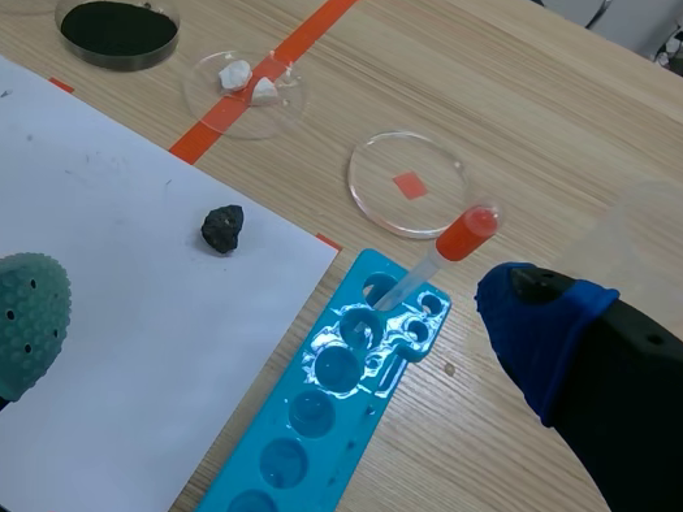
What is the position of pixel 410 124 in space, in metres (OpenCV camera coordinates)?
(0.052, -0.100, 0.389)

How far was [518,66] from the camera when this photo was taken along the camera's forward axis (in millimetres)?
453

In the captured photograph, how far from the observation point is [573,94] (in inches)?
17.83

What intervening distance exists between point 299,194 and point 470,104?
17.4 cm

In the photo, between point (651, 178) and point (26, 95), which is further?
point (651, 178)

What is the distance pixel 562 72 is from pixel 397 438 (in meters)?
0.368

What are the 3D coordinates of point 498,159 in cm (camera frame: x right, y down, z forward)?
(11.9, -7.4, 39.2)

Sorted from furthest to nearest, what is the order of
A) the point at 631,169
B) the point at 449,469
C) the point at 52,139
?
the point at 631,169 → the point at 52,139 → the point at 449,469

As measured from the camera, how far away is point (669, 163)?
0.436 m

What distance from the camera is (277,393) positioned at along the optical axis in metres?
0.253

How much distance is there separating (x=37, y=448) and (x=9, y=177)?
0.162m

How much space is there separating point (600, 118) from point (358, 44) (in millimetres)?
217

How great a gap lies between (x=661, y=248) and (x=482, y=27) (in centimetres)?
24.7

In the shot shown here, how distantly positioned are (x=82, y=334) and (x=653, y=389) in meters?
0.260

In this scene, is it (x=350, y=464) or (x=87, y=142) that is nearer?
(x=350, y=464)

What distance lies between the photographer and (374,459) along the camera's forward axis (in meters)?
0.262

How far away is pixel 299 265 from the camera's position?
308 mm

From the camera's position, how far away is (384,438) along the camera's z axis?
0.882 ft

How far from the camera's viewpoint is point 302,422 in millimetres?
250

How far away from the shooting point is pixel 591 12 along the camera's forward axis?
1059 millimetres

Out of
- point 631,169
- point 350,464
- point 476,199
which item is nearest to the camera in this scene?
point 350,464

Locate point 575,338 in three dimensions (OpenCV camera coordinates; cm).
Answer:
(4.0, 1.4, 8.7)

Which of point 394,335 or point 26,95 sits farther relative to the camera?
point 26,95
